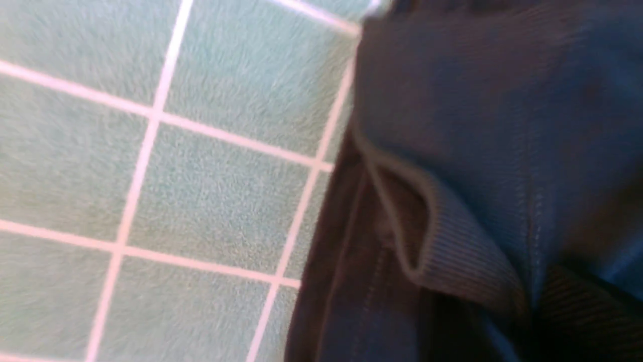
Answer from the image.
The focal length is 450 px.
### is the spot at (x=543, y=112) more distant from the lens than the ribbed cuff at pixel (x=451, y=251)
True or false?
true

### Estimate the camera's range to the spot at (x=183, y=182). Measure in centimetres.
Estimated at 12.6 cm.

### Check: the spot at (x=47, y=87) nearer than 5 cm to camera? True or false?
false

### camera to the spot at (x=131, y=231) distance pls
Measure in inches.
About 5.0 in from the camera.

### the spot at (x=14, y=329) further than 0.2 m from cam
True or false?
false

